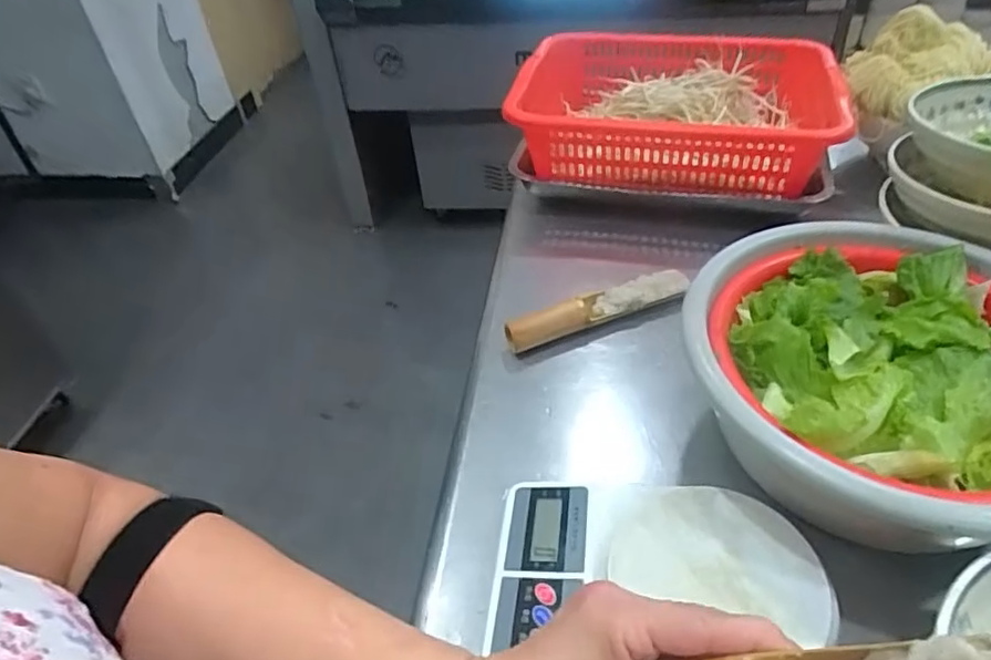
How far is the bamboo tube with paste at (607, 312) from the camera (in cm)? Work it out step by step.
Endpoints: (506, 340), (687, 275)
True span ~ 19.3 cm
Apparent span = sqrt((687 - 506)**2 + (340 - 275)**2) = 192 px
Focal length ~ 650 px
Distance = focal length * true span / apparent span = 650 * 19.3 / 192 = 65.3 cm
